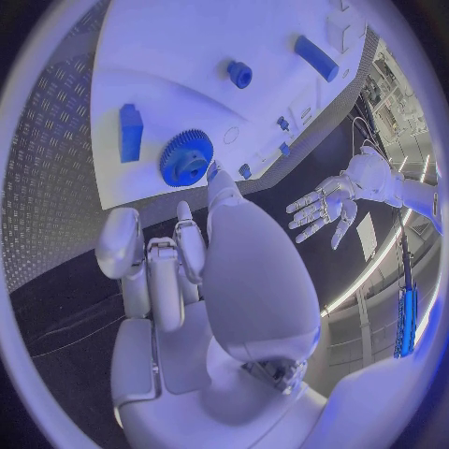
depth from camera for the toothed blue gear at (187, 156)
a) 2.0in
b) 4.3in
b

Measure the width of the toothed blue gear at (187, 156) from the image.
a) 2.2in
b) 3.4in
a

